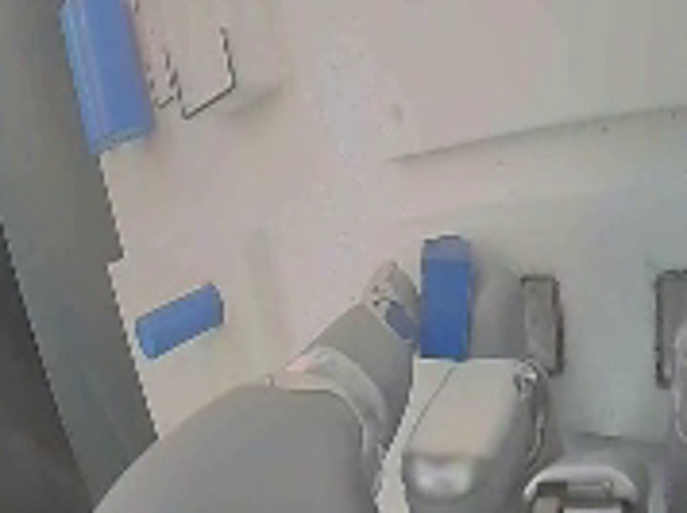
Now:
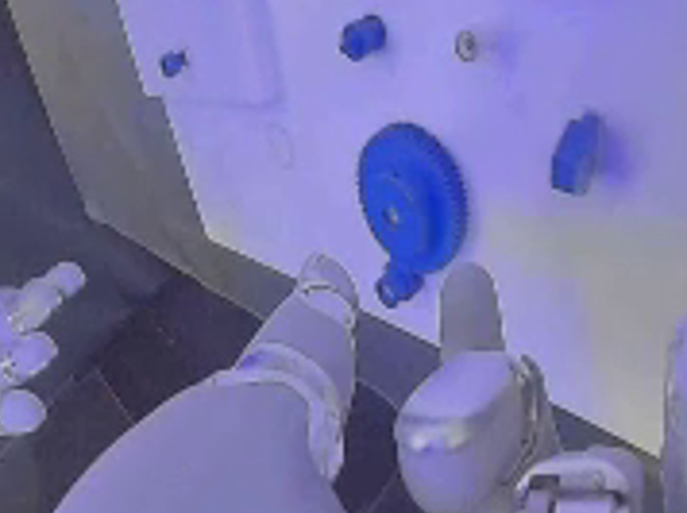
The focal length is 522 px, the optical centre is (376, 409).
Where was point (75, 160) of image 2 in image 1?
[86, 472]
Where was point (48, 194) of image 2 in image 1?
[58, 482]
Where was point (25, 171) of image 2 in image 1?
[35, 456]
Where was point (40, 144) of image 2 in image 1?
[52, 431]
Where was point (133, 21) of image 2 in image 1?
[149, 382]
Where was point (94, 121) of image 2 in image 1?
[107, 446]
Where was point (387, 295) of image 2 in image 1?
out of view
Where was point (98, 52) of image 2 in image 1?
[111, 385]
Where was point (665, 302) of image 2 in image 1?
out of view
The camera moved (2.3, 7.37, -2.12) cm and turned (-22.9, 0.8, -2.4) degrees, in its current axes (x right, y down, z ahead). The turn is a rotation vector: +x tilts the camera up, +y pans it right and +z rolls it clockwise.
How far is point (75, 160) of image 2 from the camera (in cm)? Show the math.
Match in image 1: (86, 472)
Lens distortion: too large to triangulate
Estimated depth ≈ 59.8 cm
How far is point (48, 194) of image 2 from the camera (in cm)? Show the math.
Match in image 1: (58, 482)
Lens distortion: too large to triangulate
Estimated depth ≈ 95.7 cm
